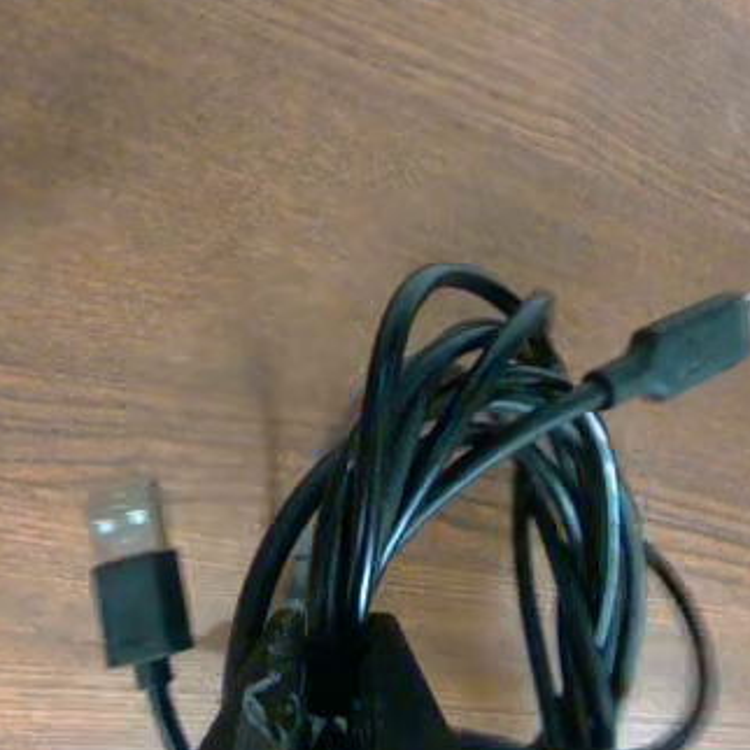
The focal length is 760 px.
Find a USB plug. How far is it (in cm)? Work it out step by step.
Position in the image: (136, 576)
Endpoints: (120, 491), (151, 660)
Span in pixels = √((151 − 120)² + (660 − 491)²) = 172 px
Real span ≈ 5.8 cm
Depth = focal length × real span / span in pixels = 760 × 5.8 / 172 = 25.6 cm
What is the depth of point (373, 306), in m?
0.289
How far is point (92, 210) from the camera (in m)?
0.248
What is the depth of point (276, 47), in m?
0.275
